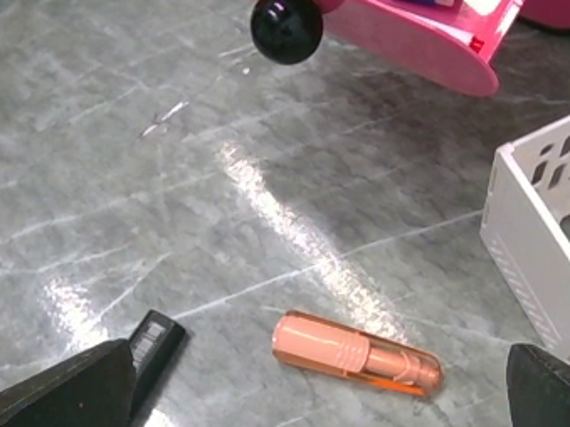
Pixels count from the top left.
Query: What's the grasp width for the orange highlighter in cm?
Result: 2.3
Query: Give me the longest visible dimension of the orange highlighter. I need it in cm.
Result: 8.7
